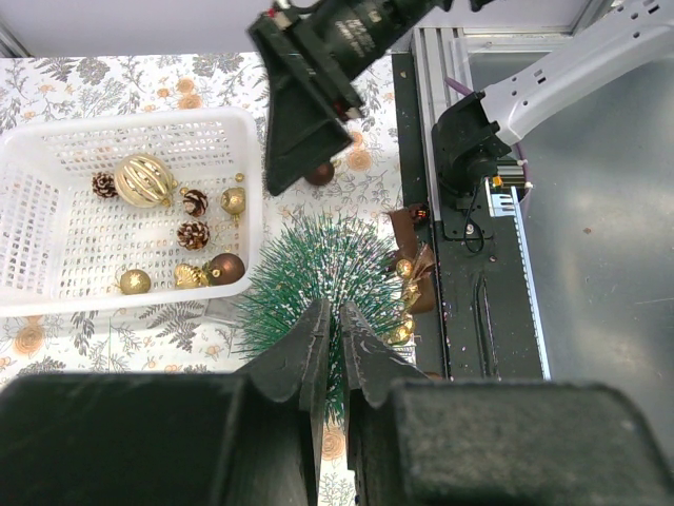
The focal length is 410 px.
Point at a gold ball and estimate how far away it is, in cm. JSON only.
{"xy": [134, 281], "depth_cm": 54.0}
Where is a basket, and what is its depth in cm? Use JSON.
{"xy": [68, 241], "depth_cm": 60.0}
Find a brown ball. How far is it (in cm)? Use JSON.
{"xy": [225, 269], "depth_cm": 53.2}
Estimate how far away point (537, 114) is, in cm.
46.2
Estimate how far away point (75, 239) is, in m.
0.602
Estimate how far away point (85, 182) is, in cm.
63.2
